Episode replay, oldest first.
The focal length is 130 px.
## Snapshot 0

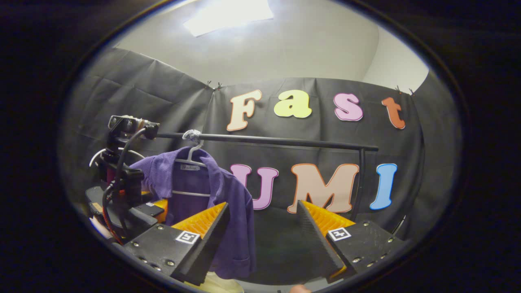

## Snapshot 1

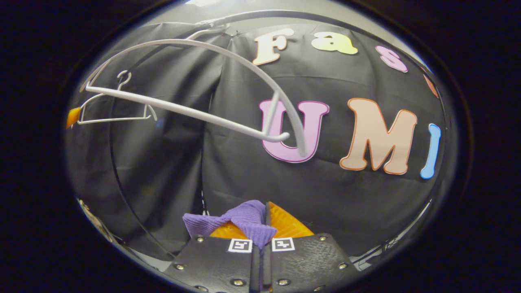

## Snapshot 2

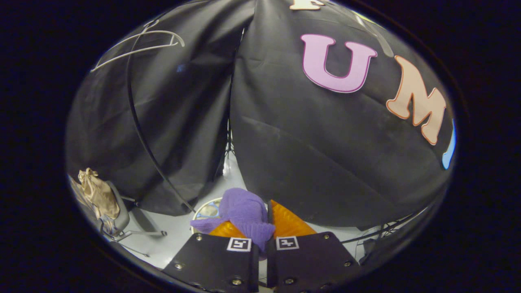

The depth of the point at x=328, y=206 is 61.5 cm.
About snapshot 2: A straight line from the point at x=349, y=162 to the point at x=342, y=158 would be 4.0 cm long.
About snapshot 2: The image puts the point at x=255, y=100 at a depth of 59.8 cm.
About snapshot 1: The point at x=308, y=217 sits 48.2 cm from the camera.
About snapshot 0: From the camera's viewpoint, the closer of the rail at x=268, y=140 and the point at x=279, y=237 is the rail at x=268, y=140.
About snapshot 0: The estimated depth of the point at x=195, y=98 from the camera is 89.6 cm.
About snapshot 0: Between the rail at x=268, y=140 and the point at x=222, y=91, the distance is 105.0 cm.
